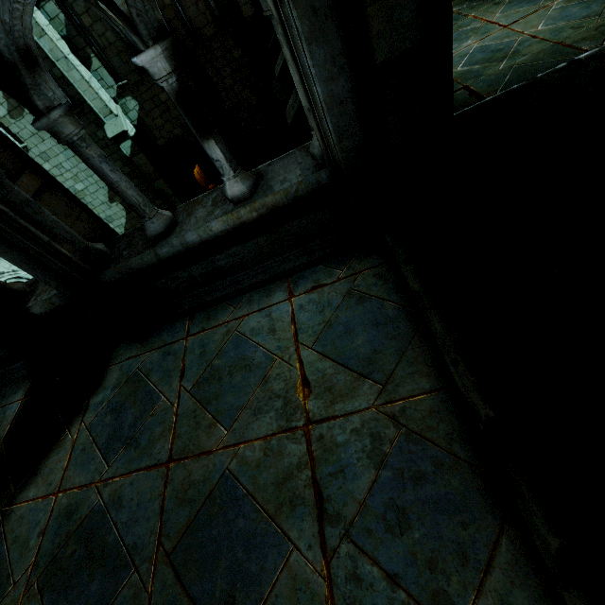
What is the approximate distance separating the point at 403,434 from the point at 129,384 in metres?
3.08

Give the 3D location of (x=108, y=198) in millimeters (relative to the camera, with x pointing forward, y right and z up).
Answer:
(14172, -9101, 4849)

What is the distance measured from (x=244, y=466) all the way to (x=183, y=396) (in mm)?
1064

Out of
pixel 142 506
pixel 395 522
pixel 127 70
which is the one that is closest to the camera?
pixel 395 522

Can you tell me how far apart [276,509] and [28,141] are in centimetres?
1676

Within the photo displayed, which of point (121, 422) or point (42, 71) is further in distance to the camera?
point (121, 422)

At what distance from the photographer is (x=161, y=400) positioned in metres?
3.21

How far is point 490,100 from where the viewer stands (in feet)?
9.68

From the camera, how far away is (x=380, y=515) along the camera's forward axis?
193cm

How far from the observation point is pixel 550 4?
3.60 m

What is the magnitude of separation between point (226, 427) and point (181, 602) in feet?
3.76

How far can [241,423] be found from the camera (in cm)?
268

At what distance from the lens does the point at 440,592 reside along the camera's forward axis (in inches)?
64.6

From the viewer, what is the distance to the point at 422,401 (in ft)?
7.27

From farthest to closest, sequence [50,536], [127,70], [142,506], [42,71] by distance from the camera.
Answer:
[127,70] → [50,536] → [142,506] → [42,71]

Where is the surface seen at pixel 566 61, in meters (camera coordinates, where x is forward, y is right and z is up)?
(2.86, 2.50, 2.27)

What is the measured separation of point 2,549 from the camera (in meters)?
2.91

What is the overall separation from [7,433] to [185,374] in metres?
2.78

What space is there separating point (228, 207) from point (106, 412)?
267 cm

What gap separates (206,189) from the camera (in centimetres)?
1766

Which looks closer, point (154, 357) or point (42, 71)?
point (42, 71)

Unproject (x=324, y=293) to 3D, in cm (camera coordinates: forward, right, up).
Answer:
(317, 23, 9)

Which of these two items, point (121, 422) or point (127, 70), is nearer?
point (121, 422)
